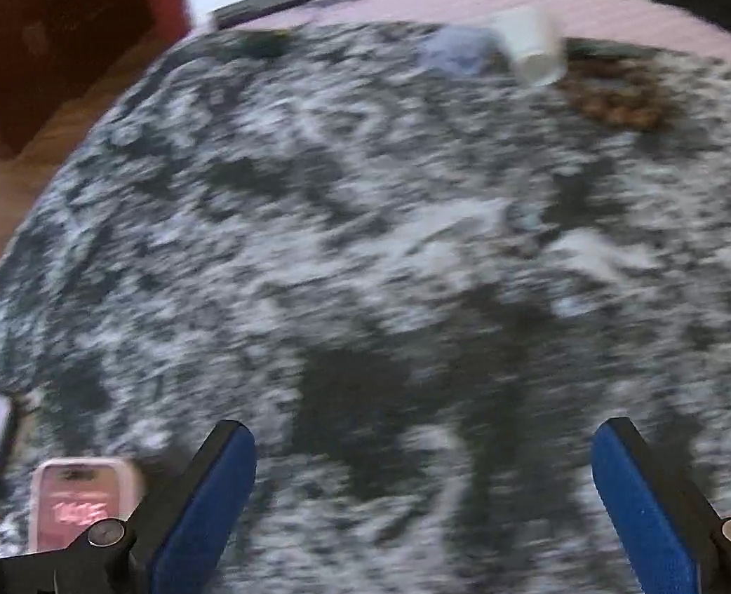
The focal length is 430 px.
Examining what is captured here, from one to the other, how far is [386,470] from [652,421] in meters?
0.138

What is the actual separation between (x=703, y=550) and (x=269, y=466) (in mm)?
212

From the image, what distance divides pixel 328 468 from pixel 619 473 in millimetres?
166

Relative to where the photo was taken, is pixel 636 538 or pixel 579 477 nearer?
pixel 636 538

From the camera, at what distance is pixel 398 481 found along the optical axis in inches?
8.76

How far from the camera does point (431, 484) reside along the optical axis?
0.717ft

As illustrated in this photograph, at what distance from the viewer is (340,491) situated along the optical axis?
0.223 metres

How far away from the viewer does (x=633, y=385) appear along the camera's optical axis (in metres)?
0.215

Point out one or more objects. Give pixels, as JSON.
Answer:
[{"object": "bed", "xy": [428, 262]}]

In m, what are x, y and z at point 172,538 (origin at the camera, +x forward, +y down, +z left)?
(0.076, 0.045, 0.037)

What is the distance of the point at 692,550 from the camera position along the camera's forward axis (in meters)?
0.060

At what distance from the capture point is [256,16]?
52.3 cm

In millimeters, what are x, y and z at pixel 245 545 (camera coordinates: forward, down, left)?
(212, 126, 64)

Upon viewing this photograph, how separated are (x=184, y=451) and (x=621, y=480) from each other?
231 mm

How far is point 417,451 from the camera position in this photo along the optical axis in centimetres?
22.9

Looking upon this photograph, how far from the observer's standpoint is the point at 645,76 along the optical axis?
0.338m
